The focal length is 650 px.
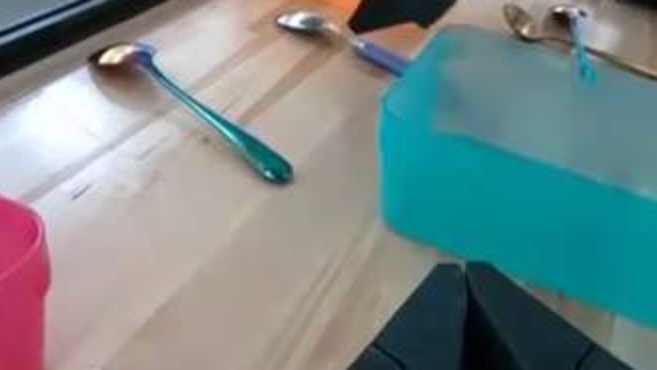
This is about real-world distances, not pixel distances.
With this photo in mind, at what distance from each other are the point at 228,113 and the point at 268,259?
4.94 inches

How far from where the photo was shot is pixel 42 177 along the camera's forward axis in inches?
13.11

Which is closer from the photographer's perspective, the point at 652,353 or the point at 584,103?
the point at 652,353

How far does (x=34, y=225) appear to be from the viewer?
0.210 meters

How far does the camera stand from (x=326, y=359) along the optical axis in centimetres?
26.1

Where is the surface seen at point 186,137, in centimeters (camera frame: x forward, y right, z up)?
(37.3, -7.8, 2.7)

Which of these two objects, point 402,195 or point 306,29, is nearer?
point 402,195

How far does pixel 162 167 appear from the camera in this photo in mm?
350

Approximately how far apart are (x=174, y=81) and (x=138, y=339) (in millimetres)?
203

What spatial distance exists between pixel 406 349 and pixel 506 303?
0.020 m

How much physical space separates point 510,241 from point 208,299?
13.8cm

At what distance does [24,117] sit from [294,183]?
0.151 m

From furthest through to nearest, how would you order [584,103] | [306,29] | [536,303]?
[306,29], [584,103], [536,303]

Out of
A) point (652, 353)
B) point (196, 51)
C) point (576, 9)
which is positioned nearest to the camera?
point (652, 353)

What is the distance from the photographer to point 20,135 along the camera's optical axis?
359 mm

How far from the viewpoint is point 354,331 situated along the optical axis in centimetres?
27.3

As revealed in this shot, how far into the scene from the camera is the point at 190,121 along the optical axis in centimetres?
38.7

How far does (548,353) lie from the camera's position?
7.0 cm

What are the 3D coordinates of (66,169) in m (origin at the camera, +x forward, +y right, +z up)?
(0.340, -0.129, 0.008)

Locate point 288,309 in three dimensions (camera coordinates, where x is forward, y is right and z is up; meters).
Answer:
(0.280, -0.016, -0.053)

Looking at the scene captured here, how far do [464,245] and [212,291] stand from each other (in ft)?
0.394

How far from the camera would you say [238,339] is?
0.872 feet

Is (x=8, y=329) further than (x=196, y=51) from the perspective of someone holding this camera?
No
